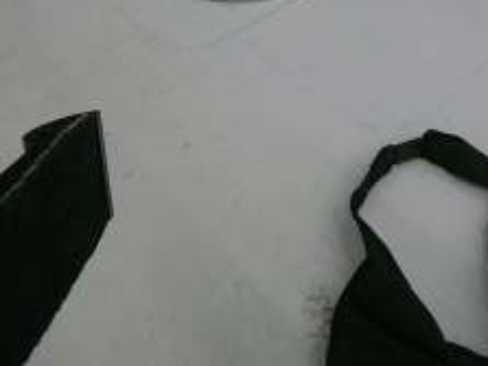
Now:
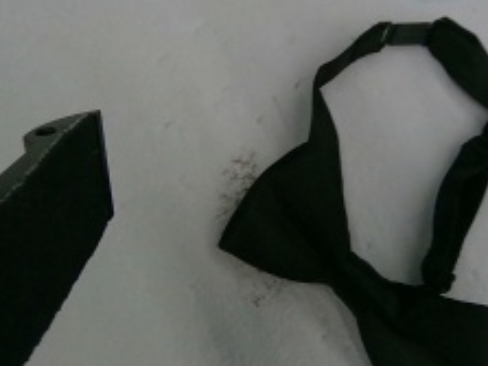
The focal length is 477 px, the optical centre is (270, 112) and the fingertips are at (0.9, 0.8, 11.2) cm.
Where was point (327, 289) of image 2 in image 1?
out of view
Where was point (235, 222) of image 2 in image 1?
[332, 355]
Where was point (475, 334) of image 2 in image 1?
out of view
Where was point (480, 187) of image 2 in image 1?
out of view
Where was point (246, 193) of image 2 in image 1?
[331, 325]
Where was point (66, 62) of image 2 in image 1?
[132, 258]
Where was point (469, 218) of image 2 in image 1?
out of view
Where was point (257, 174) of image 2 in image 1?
[333, 304]
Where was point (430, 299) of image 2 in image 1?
out of view
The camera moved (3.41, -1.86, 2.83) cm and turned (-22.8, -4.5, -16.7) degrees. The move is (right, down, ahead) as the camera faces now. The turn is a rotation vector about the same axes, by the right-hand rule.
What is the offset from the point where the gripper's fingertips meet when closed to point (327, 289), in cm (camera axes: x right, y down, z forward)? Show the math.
Same point in image 1: out of view, so can't triangulate
Depth by eye ≈ 16.7 cm
Right of the camera = (x - centre x) × depth / focal length = (327 - 270) × 16.7 / 477 = 2.0 cm
Down from the camera = (y - centre y) × depth / focal length = (289 - 112) × 16.7 / 477 = 6.2 cm
Offset = (right, down, depth) - fingertips = (2.0, 6.2, 16.7) - (0.9, 0.8, 11.2) = (1.1, 5.4, 5.5) cm
Between the fingers? no
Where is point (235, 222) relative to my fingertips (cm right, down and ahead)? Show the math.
Same point in image 1: (332, 355)
Lens distortion: small
Without the rotation = (332, 355) rotated by (22.8, 4.5, 16.7) degrees = (322, 162)
Disparity in x = 322 - 235 = 87 px
Pixels from centre = 322 - 270 = 52 px
Depth = (focal length × move right - pixels from centre × move ahead) / disparity = (477 × 3.41 - 52 × 2.83) / 87 = (1626.57 - 147.16) / 87 = 1479.41 / 87 = 17.0 cm
Right of the camera = (x - centre x) × depth / focal length = (235 - 270) × 17.0 / 477 = -1.2 cm
Down from the camera = (y - centre y) × depth / focal length = (222 - 112) × 17.0 / 477 = 3.9 cm
Offset = (right, down, depth) - fingertips = (-1.2, 3.9, 17.0) - (0.9, 0.8, 11.2) = (-2.1, 3.1, 5.8) cm
Between the fingers? no
